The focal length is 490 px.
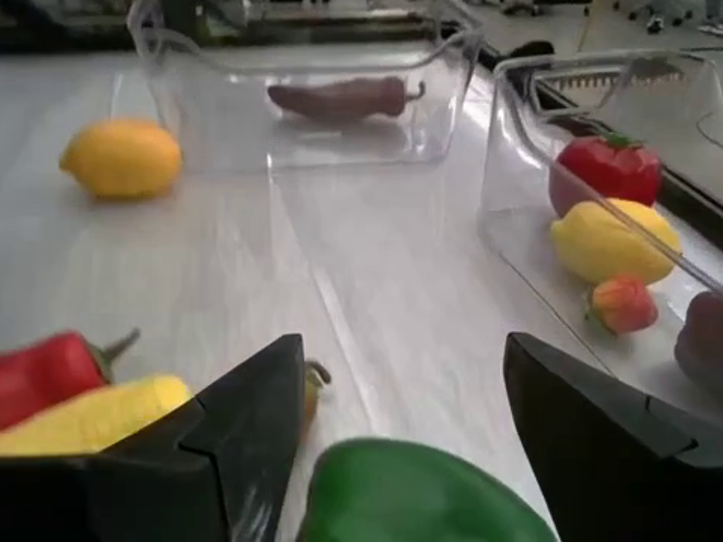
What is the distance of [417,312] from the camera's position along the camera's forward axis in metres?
0.301

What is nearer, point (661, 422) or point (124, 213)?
point (661, 422)

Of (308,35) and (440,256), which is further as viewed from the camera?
(308,35)

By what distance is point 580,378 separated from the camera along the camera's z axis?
82mm

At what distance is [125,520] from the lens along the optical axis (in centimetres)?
4.1

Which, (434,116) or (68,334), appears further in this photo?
(434,116)

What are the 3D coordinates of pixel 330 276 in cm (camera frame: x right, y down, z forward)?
(-2.0, 0.3, 32.4)

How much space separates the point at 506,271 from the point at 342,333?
12.3 centimetres

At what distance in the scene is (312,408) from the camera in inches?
9.26

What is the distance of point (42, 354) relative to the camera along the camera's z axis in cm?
21.8

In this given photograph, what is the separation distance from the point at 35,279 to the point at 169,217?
96 millimetres

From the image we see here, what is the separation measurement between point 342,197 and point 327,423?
20.1cm

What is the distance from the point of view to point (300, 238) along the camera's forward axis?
35.2cm

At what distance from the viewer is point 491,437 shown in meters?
0.238

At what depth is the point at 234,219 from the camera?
1.199ft

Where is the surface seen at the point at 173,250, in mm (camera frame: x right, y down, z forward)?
(-129, -14, 337)

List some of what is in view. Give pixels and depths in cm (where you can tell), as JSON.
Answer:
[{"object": "red fruit", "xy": [606, 170], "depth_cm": 31.1}, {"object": "green pepper", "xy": [422, 490]}]

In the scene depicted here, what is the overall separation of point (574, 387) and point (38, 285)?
324mm
